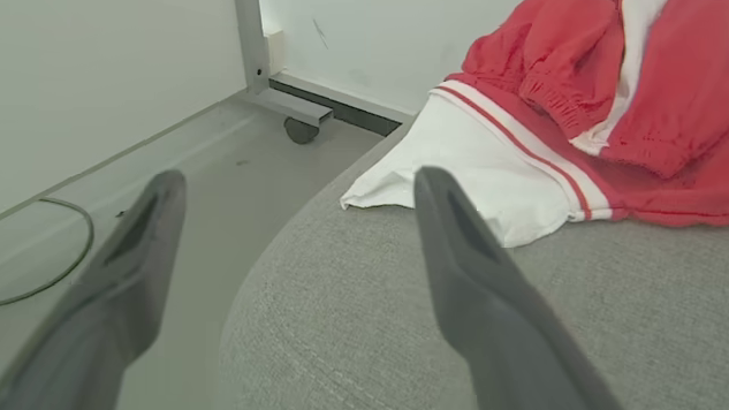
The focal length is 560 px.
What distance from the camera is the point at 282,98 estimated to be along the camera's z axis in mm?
1062

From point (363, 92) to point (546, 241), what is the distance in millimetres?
760

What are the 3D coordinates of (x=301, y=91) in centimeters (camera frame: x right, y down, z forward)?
(-12.6, -22.7, 110.6)

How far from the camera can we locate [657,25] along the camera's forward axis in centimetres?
39.5

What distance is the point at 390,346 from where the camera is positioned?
0.287 metres

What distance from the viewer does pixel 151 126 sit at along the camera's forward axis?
91.1 centimetres

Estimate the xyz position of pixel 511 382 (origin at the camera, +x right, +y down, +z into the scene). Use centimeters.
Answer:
(1.9, 2.3, 7.8)

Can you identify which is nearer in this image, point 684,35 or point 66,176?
point 684,35

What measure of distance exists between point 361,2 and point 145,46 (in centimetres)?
36.6

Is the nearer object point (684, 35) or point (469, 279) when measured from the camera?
point (469, 279)

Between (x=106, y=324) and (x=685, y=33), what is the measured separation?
41.1 centimetres

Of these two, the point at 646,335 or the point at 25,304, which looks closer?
the point at 646,335

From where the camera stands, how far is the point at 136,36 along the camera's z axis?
828mm

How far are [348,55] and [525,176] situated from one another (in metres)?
0.736

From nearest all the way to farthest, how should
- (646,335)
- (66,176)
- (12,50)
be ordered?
(646,335) → (12,50) → (66,176)

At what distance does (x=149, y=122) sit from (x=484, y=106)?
2.224 feet

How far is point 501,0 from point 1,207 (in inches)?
30.67

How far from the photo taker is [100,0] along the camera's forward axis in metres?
0.761

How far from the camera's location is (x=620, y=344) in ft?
0.888

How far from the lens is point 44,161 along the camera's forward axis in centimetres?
78.3

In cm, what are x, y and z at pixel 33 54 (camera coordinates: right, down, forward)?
(-45.5, -20.7, 71.5)

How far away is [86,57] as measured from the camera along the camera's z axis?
2.547ft

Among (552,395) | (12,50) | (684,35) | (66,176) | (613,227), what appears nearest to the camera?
(552,395)
